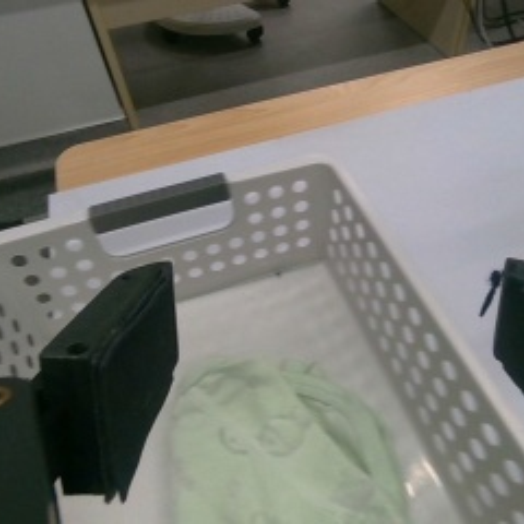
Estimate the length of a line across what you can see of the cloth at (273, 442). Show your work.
Physical size ≈ 10.9 cm
Edge pixels: (169, 442), (387, 442)
Size in pixels = 387 - 169 = 218 px
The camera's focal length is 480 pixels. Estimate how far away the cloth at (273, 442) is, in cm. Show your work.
Depth = focal length × physical size / size in pixels = 480 × 10.9 / 218 = 24.0 cm
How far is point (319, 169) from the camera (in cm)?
27.9
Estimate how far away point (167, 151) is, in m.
0.455
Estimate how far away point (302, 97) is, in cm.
50.8
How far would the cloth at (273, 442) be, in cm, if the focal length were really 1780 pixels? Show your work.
Depth = focal length × physical size / size in pixels = 1780 × 10.9 / 218 = 89.0 cm
